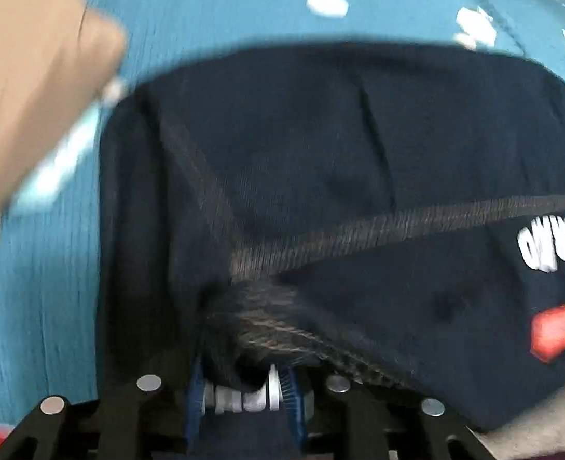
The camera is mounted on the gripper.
How far back from the lens is the dark denim garment located at [344, 157] (mm)? 184mm
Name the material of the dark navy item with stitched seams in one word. Fabric
Is the spot at [135, 243] more remote from the camera than the teal bedspread located at [219, 7]? no
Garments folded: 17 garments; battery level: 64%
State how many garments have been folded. 17 garments have been folded.
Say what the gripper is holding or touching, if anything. The gripper is touching a dark navy piece of fabric.
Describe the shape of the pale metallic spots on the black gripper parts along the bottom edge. The pale metallic spots are round.
